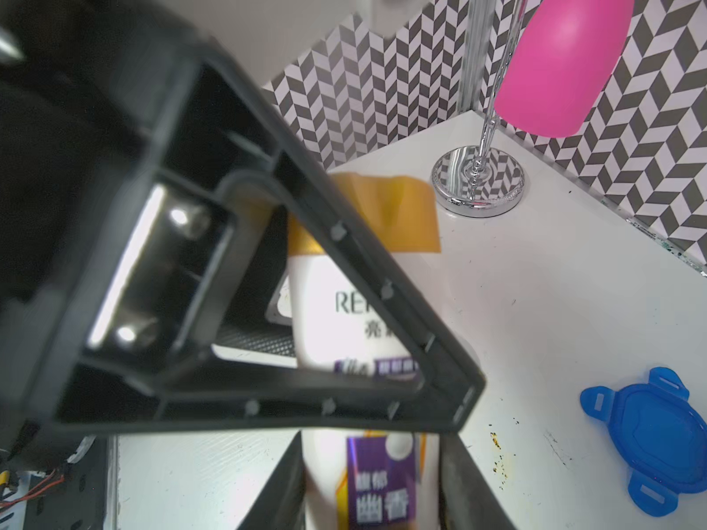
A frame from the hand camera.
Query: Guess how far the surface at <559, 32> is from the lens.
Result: Estimated at 9.0in.
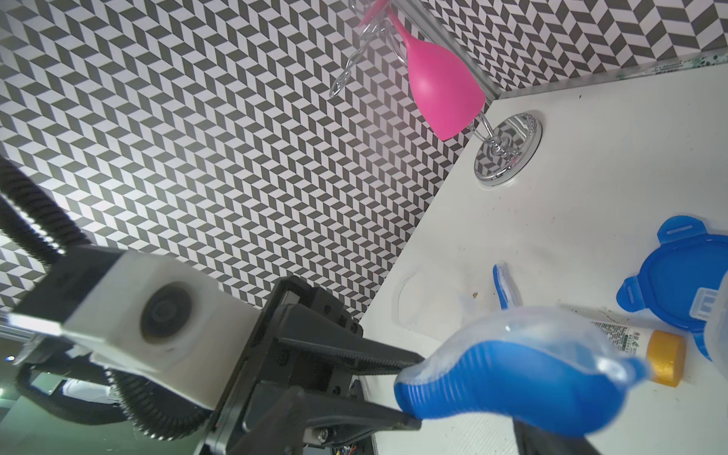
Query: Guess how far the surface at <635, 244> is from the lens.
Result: Estimated at 10.5in.
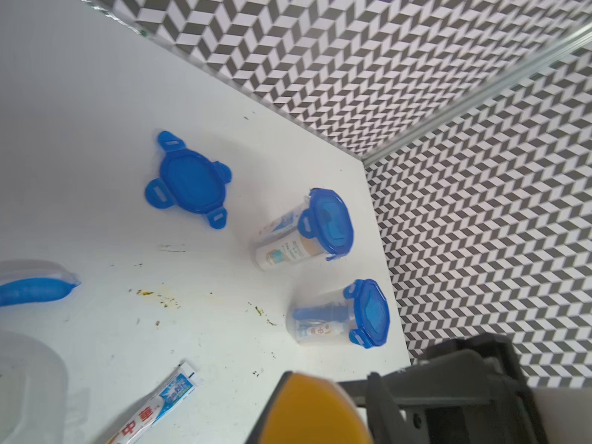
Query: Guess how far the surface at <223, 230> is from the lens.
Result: Estimated at 15.2in.
